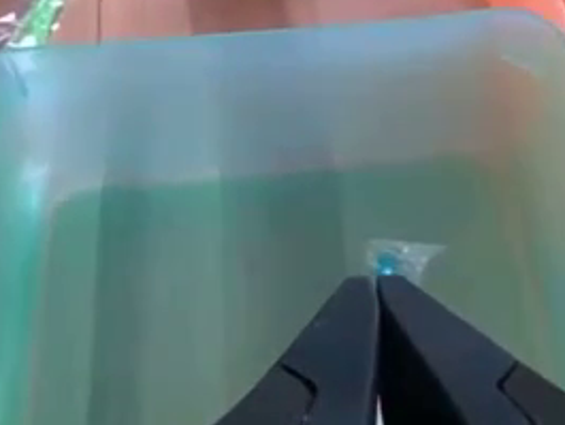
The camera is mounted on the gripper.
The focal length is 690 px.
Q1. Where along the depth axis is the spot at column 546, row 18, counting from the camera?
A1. 8.5 inches

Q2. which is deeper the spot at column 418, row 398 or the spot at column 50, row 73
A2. the spot at column 50, row 73

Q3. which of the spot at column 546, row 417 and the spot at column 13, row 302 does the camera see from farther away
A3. the spot at column 13, row 302

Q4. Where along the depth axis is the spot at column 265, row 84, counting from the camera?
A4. 9.3 inches

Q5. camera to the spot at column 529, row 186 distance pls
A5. 9.4 inches

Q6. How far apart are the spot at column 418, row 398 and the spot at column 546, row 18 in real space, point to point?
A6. 7.0 inches

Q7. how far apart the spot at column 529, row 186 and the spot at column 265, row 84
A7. 3.9 inches

